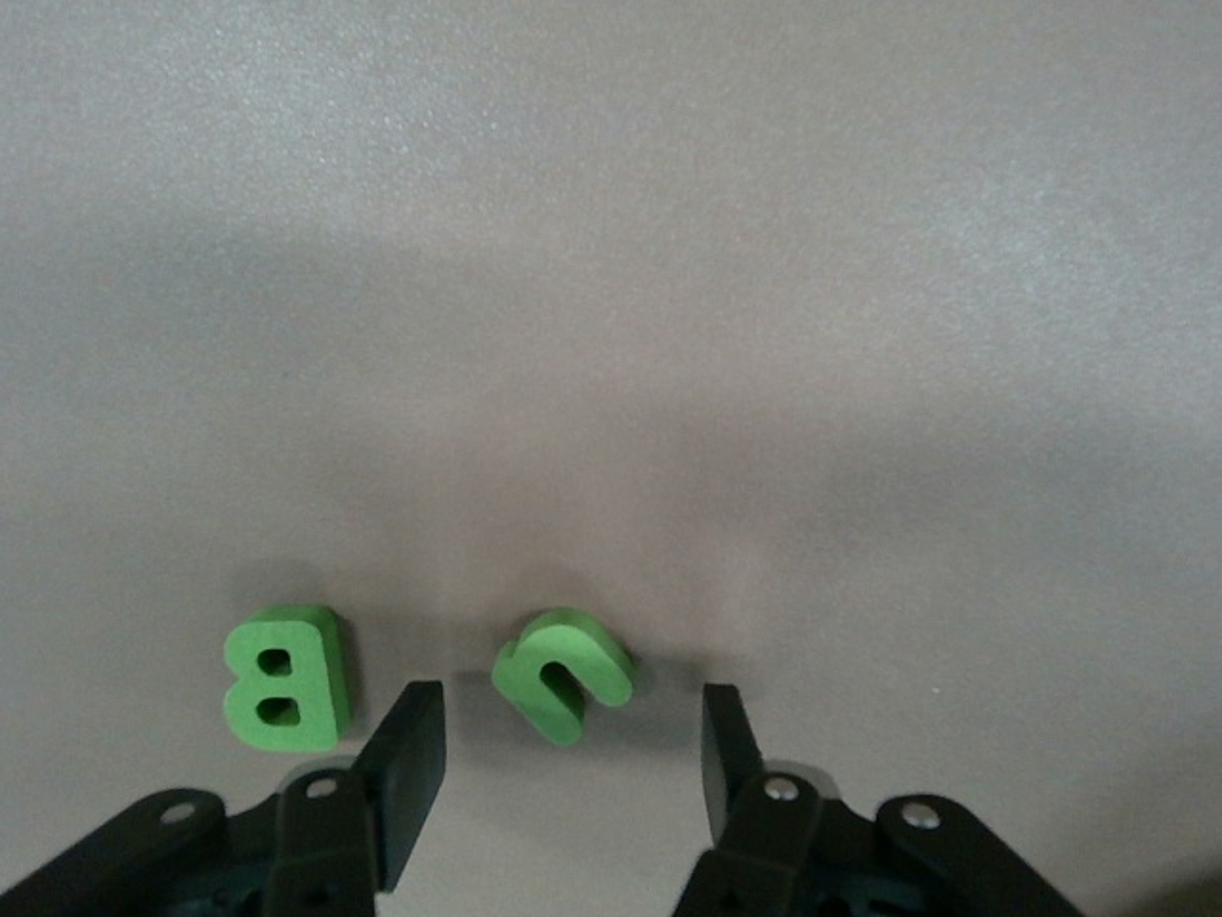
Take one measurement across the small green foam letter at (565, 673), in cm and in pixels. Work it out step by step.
True size ≈ 2.5 cm
Endpoints: (524, 715), (606, 633)
Apparent size = √((606 − 524)² + (715 − 633)²) = 116 px
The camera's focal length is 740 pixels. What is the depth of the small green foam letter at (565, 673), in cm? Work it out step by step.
Distance from the camera = focal length × true size ÷ apparent size = 740 × 2.5 ÷ 116 = 15.9 cm
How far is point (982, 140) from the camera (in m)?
0.133
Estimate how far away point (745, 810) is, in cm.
10.9
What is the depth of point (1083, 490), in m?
0.146
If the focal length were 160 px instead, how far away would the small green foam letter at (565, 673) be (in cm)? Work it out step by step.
Distance from the camera = focal length × true size ÷ apparent size = 160 × 2.5 ÷ 116 = 3.4 cm
